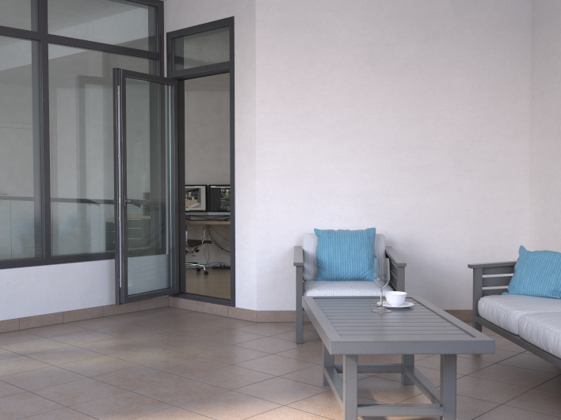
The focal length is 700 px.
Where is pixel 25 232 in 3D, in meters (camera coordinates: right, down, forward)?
(-2.07, 0.18, 5.59)

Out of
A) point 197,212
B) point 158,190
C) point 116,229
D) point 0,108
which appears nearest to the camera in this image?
point 0,108

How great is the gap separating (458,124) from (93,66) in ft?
10.3

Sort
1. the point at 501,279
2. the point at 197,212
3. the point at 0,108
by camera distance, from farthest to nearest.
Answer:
the point at 197,212 > the point at 0,108 > the point at 501,279

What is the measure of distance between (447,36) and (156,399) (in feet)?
12.7

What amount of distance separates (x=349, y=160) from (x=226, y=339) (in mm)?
1829

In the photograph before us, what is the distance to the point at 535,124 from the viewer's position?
5916 mm

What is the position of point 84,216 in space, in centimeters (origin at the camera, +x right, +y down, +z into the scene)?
(-170, 5, 601)

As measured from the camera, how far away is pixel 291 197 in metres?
5.89

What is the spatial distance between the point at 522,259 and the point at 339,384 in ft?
6.11

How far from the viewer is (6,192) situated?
17.9 ft

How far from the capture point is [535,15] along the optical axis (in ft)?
19.4

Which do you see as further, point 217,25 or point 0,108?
point 217,25

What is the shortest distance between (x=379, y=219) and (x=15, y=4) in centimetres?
343

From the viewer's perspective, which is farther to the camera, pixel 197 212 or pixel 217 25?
pixel 197 212

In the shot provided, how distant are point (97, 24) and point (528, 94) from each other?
3718mm

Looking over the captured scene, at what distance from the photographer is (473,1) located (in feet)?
19.5

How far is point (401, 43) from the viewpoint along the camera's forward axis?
19.4ft

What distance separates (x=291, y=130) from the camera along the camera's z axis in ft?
19.3

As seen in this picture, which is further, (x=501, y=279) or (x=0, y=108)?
(x=0, y=108)

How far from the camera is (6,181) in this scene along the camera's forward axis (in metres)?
5.46

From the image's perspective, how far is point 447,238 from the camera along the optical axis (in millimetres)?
5987

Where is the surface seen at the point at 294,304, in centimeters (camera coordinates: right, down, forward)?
(11, 80, 592)
